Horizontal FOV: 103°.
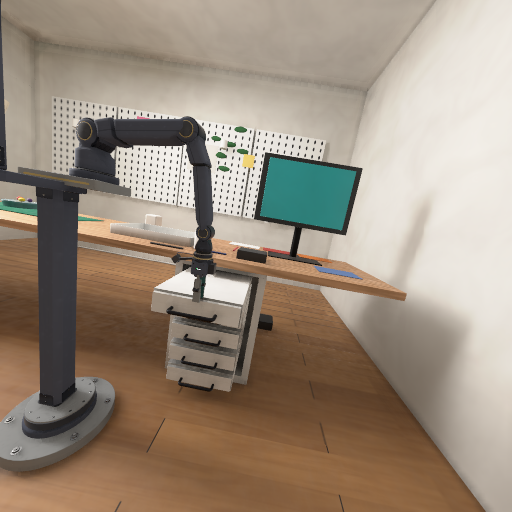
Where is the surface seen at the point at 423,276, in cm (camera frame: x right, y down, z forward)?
(108.0, 13.2, 129.4)

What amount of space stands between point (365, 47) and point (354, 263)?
2373 millimetres

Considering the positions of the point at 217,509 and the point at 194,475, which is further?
the point at 194,475

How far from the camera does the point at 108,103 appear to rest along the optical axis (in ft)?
10.136

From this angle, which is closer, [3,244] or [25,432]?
[25,432]

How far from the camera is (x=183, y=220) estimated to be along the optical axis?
10.868 ft

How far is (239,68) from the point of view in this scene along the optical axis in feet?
9.312

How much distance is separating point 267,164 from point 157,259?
2846mm

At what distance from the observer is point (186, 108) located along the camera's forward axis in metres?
3.031

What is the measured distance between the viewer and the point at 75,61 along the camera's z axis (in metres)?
3.022

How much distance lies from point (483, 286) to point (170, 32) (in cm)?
386.6

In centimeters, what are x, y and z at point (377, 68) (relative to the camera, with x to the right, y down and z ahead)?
(147.6, -227.8, 243.8)

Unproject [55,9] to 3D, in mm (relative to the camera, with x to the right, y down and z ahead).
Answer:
(-2409, -2961, 2411)

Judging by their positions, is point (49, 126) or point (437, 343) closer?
point (437, 343)

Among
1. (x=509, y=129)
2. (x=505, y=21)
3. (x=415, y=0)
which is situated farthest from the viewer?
(x=415, y=0)

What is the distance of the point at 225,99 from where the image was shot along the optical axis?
297.7 cm

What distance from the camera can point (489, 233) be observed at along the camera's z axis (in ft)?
3.136

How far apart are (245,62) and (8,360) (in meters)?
3.760

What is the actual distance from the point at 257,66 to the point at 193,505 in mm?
4007

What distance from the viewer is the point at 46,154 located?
327.8 centimetres

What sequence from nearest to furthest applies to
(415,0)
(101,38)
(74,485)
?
(74,485) < (415,0) < (101,38)

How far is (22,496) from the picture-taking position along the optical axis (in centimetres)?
62.3

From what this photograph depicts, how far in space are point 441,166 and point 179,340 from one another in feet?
6.286
